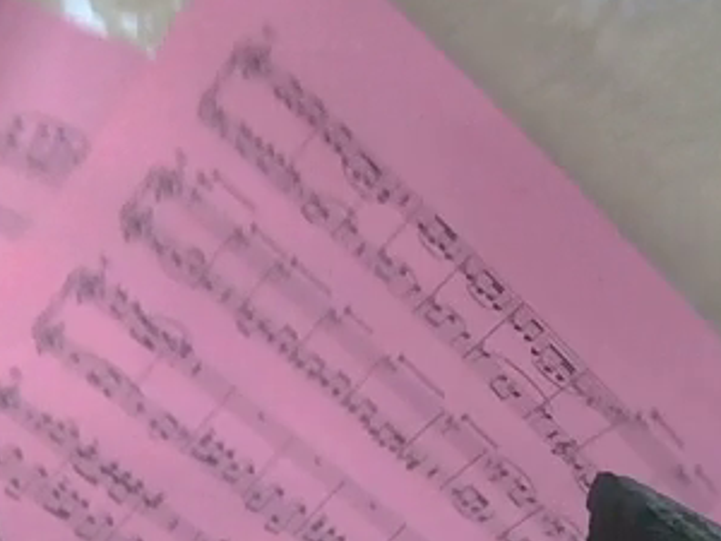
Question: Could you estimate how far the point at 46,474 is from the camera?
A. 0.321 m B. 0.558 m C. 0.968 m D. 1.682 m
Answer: A

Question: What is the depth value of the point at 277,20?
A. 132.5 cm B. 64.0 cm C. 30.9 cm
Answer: C

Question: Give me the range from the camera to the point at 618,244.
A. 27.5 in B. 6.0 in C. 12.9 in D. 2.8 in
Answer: C

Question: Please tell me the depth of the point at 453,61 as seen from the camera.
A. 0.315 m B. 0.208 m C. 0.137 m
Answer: A

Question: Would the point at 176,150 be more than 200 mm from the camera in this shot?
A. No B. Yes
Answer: B

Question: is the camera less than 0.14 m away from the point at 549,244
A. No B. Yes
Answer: A

